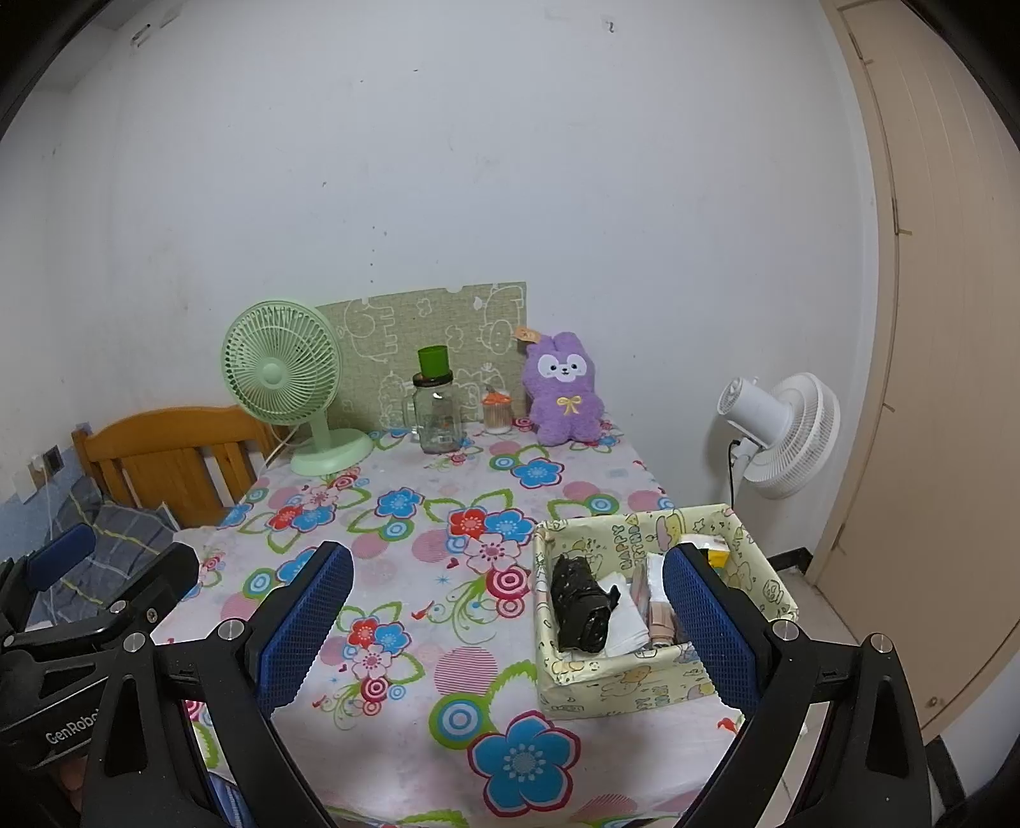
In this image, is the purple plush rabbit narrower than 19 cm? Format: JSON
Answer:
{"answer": true}
